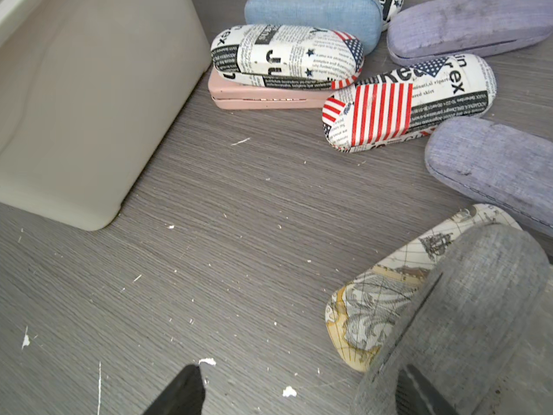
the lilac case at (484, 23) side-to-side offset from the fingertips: 0.17 metres right.
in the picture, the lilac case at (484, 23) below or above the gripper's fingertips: Above.
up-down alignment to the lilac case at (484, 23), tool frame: 0.11 metres up.
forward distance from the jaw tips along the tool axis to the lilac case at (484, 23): 0.26 metres.
